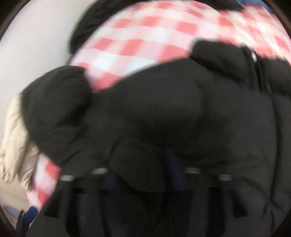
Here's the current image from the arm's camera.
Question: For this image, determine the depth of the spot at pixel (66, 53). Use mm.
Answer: 365 mm.

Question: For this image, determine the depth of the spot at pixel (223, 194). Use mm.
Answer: 46 mm.

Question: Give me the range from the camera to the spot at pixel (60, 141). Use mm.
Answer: 94 mm.

